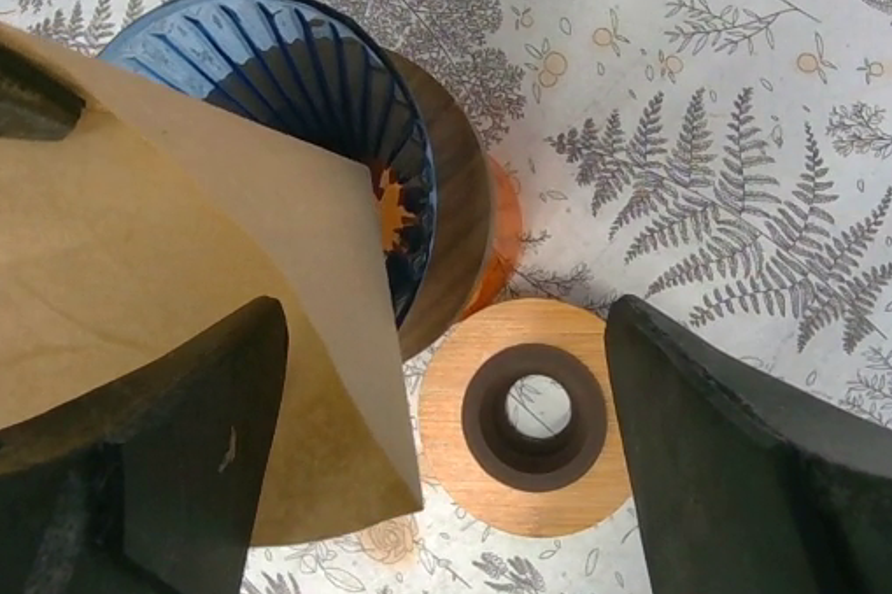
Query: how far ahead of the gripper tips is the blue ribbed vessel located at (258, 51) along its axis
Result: 7.0 cm.
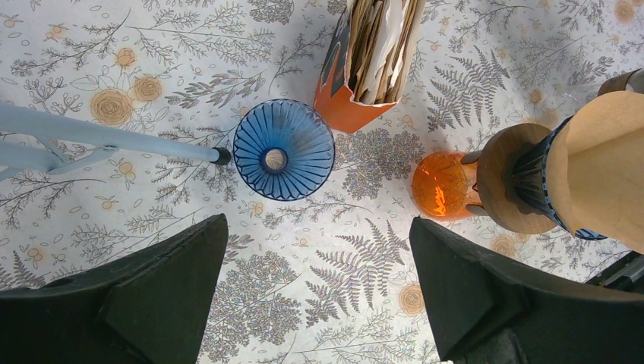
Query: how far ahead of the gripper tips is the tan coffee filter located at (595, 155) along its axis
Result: 10.5 cm.
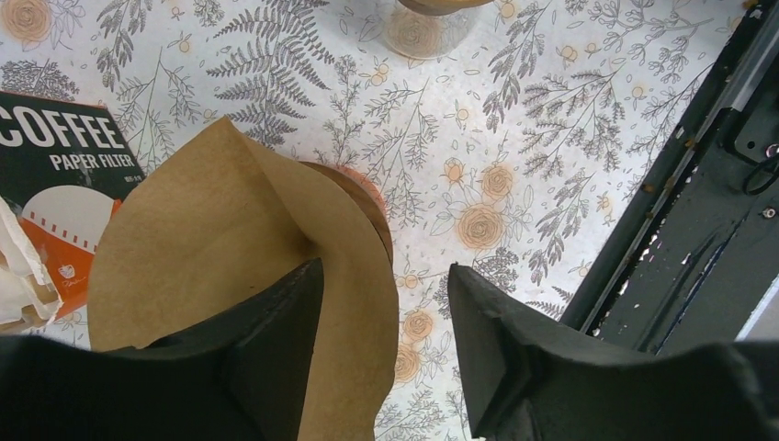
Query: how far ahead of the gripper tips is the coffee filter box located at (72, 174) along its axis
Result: 11.4 cm.
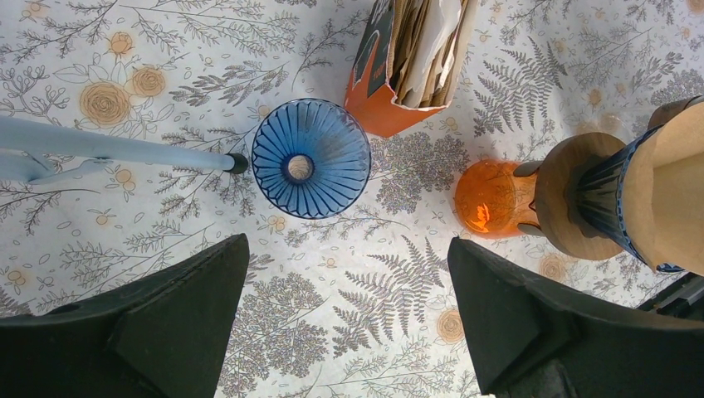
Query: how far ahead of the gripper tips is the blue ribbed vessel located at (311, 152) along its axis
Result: 18.3 cm.
